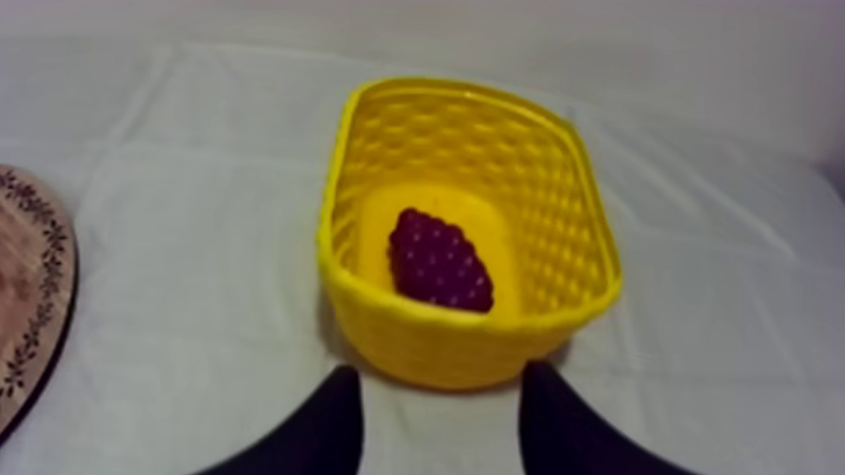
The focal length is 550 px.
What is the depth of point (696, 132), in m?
0.670
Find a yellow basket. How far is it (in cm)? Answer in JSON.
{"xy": [455, 151], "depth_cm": 45.0}
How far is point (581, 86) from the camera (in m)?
0.642
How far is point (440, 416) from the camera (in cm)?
34.7
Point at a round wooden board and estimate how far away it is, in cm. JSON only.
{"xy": [27, 252], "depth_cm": 33.5}
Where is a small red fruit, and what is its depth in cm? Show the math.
Position in the image: (440, 273)
Endpoints: (390, 244), (492, 284)
Size in the image = √((492 − 390)² + (284 − 244)²) = 110 px
Real size ≈ 8.1 cm
Distance from the camera = focal length × real size / size in the image = 550 × 8.1 / 110 = 40.5 cm
